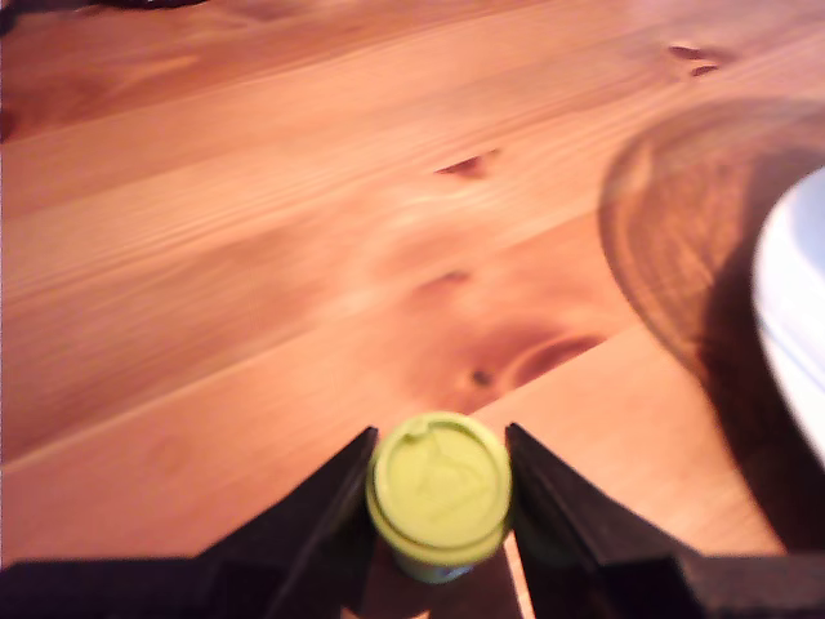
[request] distance camera the green coffee capsule at pixel [438, 491]
A rough figure will do. Don't use digits.
[reply] eleven centimetres
[request] Is the green coffee capsule at pixel [438, 491]'s width under 6.6 centimetres?
[reply] yes
